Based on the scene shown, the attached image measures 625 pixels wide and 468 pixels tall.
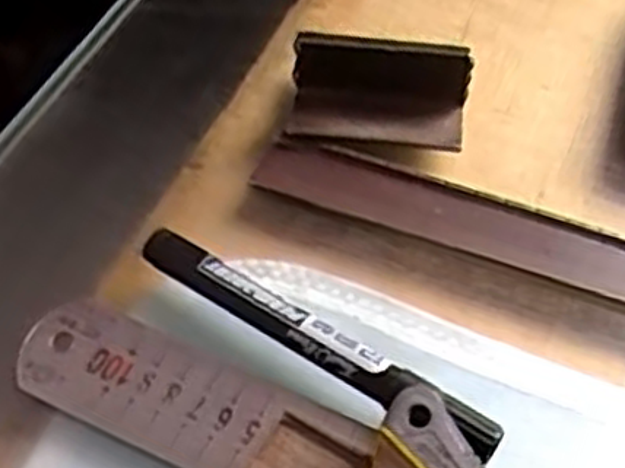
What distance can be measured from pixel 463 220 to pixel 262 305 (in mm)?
83

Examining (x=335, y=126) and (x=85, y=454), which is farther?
(x=335, y=126)

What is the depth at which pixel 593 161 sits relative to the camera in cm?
37.6

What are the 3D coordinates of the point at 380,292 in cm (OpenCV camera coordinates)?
(2.5, 2.1, 35.0)

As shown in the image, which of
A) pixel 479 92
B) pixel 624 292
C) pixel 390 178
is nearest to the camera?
pixel 624 292

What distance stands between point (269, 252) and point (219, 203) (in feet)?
0.11

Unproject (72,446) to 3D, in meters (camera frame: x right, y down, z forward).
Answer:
(-0.077, 0.068, 0.319)

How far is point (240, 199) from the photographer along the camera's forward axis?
376 millimetres

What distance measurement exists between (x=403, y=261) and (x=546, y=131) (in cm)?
9.0

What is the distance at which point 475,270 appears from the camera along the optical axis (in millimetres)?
347

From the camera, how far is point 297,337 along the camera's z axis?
12.60 inches

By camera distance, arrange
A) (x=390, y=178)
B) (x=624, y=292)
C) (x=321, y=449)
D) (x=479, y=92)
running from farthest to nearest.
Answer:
(x=479, y=92)
(x=390, y=178)
(x=624, y=292)
(x=321, y=449)

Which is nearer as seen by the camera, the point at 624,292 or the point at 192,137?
the point at 624,292

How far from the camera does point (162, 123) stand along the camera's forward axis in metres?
0.40

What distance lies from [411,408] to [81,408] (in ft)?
0.36

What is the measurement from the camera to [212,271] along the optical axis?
1.099ft

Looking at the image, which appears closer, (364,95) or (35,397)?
(35,397)

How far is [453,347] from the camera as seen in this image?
1.106 ft

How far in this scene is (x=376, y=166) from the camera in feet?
1.22

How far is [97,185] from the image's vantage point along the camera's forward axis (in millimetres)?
379

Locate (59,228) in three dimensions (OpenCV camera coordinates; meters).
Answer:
(-0.097, -0.002, 0.380)

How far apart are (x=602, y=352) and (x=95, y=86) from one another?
0.760 ft

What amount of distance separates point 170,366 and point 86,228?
7.8 centimetres
